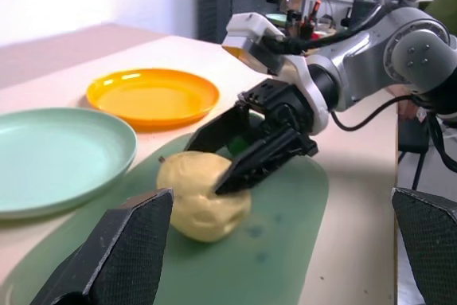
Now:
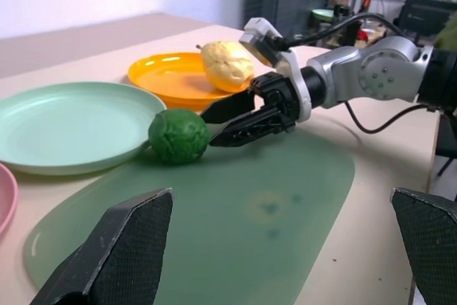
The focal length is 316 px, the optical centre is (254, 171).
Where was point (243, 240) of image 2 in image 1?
[232, 268]
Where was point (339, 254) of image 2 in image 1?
[325, 271]
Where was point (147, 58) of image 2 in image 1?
[106, 77]
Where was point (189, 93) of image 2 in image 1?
[155, 113]
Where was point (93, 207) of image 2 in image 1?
[71, 250]
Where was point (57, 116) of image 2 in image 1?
[15, 149]
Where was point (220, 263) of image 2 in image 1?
[214, 296]
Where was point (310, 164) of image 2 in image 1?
[286, 180]
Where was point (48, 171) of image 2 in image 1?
[16, 215]
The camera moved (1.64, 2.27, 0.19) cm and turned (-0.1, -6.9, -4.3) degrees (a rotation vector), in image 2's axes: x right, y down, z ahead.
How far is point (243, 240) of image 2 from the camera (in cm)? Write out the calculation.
Same point in image 1: (232, 268)
Lens distortion: small
With the camera's turn undone = (232, 268) rotated by (0.1, 6.9, 4.3) degrees = (263, 267)
Disparity in y = 267 − 240 = 27 px
Pixels from centre = 267 − 171 = 96 px
Depth = (focal length × move down − pixels from centre × move ahead) ÷ disparity = (316 × 2.27 − 96 × 0.19) ÷ 27 = (717.32 − 18.24) ÷ 27 = 699.08 ÷ 27 = 25.9 cm
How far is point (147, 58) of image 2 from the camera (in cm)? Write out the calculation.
Same point in image 1: (106, 77)
Lens distortion: small
With the camera's turn undone = (106, 77) rotated by (0.1, 6.9, 4.3) degrees = (157, 72)
Disparity in y = 72 − 58 = 14 px
Pixels from centre = 72 − 171 = -99 px
Depth = (focal length × move down − pixels from centre × move ahead) ÷ disparity = (316 × 2.27 − (-99) × 0.19) ÷ 14 = (717.32 − (-18.81)) ÷ 14 = 736.13 ÷ 14 = 52.6 cm
